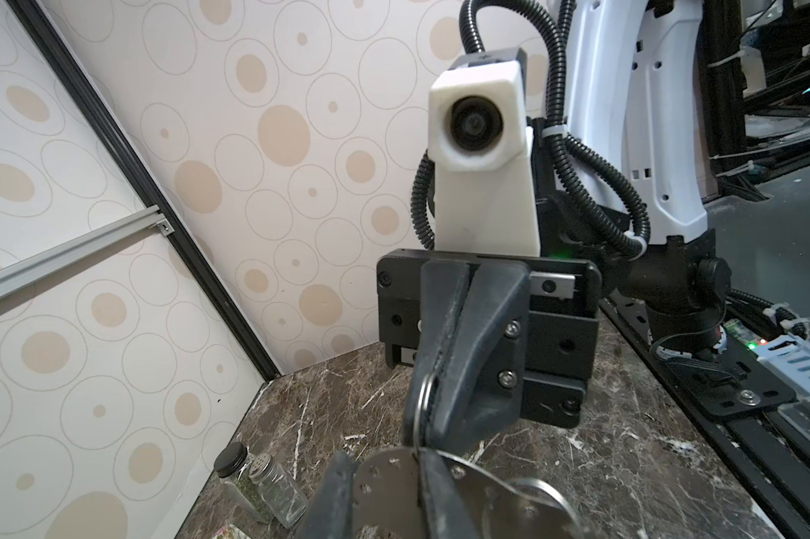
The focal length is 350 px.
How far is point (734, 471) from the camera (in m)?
0.302
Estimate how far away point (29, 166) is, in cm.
56.6
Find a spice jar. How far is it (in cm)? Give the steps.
Location: (233, 463)
Edges: (224, 449), (269, 521)
Size in the image = √((269 − 224)² + (521 − 449)²) = 85 px
Physical size ≈ 11.0 cm
Distance from the camera = focal length × physical size / size in the image = 350 × 11.0 / 85 = 45.3 cm
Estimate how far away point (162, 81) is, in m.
0.669
